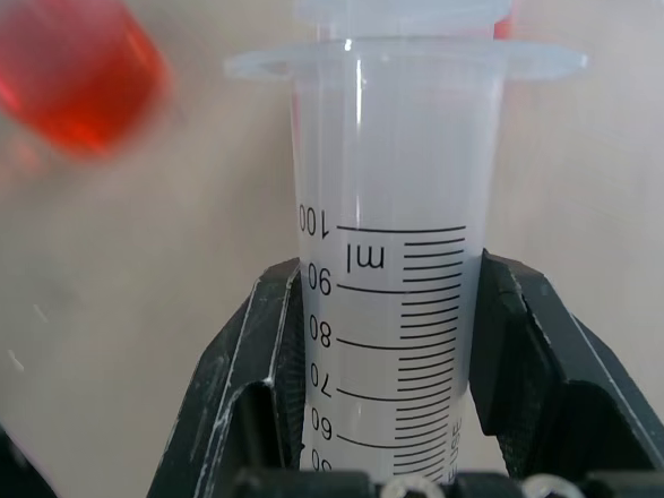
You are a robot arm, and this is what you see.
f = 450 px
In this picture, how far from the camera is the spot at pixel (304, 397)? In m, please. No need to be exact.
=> 0.09
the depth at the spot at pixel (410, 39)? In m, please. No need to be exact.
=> 0.07
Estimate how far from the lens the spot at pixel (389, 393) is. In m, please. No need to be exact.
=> 0.08
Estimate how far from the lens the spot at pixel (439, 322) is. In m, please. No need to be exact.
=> 0.08
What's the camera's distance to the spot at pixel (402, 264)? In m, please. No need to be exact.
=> 0.07
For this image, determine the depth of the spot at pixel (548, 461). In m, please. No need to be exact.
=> 0.06
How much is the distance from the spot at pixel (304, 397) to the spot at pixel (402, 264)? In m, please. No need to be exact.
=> 0.03
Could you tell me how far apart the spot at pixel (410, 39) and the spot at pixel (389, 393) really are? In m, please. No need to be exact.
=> 0.06
